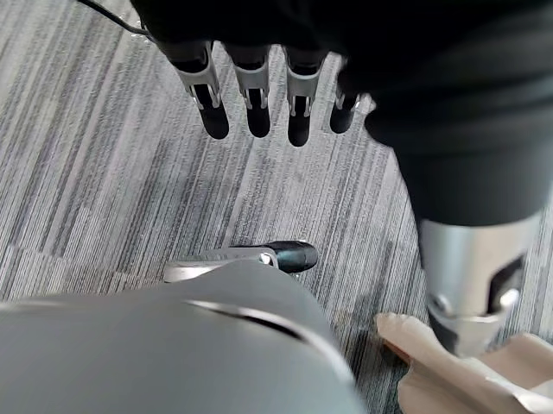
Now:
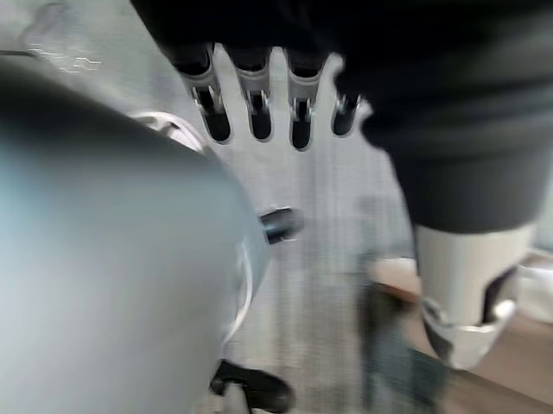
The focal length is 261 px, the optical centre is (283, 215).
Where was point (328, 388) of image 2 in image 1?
out of view
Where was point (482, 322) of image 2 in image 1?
on the gripper
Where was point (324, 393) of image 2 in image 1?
out of view
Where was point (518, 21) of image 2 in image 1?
on the gripper
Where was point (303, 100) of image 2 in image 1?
on the gripper
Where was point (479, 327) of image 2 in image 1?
on the gripper
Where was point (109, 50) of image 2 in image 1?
hidden
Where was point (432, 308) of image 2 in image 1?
on the gripper
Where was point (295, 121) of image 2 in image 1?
on the gripper
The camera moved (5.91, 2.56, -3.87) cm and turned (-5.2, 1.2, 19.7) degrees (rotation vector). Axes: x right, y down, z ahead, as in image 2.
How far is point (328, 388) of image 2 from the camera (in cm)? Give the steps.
Match in image 1: out of view, so can't triangulate
Estimated depth ~ 59.5 cm
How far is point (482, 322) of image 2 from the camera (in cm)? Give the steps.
Match in image 1: it moves with the camera, so can't triangulate
Estimated depth ~ 7.9 cm
